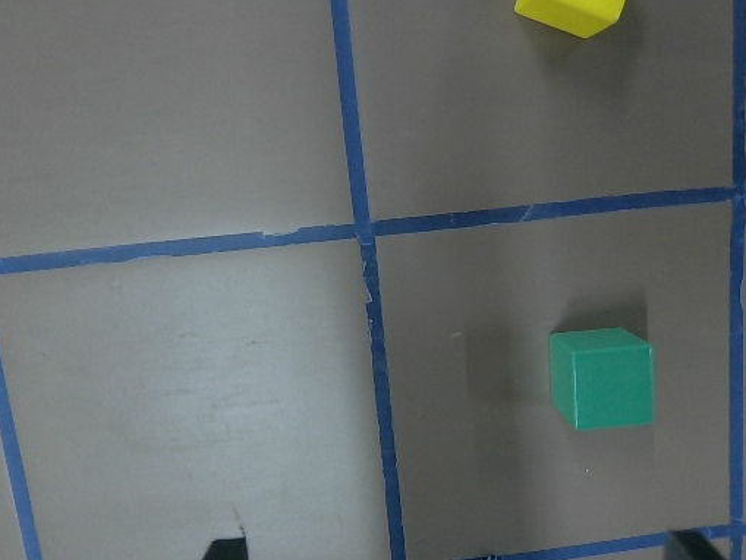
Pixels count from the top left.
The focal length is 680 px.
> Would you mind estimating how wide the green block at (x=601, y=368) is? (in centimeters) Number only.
6.3
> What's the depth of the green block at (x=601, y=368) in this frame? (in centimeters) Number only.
39.9
